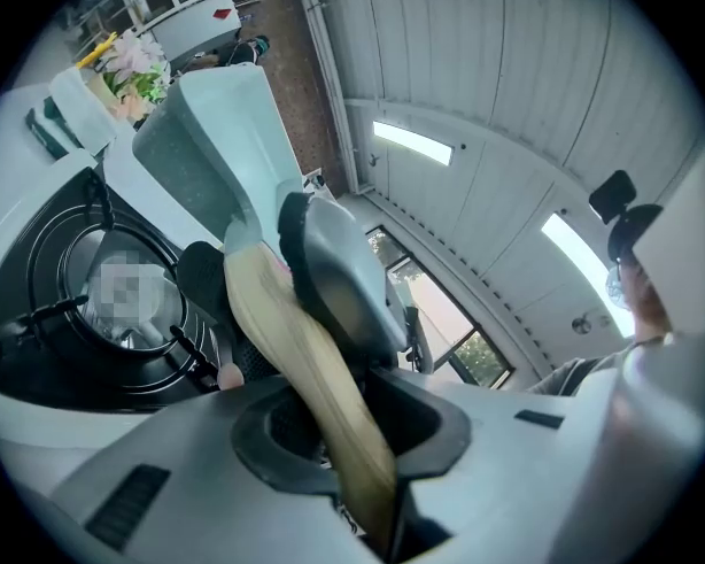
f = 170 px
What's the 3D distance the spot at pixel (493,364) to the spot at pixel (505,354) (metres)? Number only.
0.28
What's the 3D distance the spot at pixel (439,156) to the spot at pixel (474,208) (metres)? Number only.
0.82
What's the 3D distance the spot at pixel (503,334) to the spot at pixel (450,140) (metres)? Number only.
2.81
